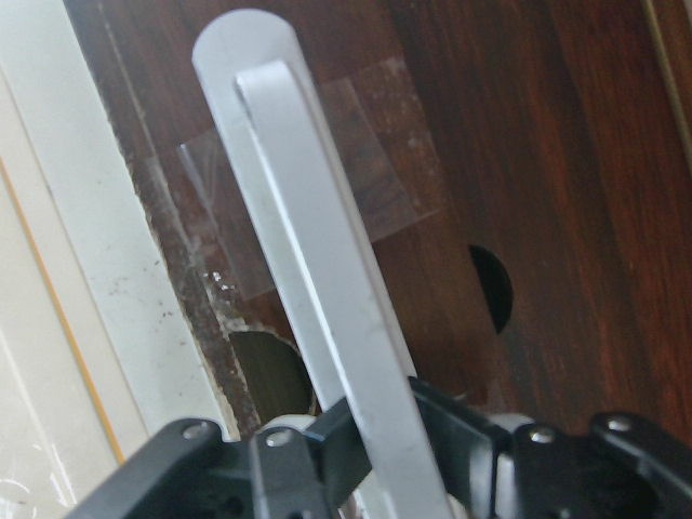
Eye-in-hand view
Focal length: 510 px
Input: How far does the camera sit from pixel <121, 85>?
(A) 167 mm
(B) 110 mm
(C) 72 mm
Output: A
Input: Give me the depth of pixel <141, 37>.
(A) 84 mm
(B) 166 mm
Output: B
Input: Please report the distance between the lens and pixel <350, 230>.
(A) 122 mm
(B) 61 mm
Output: A
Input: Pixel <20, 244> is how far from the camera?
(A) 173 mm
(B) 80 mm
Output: A
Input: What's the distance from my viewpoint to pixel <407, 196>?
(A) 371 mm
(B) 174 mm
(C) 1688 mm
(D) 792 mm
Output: B
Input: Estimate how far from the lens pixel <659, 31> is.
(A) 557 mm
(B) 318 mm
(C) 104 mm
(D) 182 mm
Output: D
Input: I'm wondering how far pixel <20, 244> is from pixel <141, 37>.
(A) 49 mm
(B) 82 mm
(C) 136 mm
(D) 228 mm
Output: B
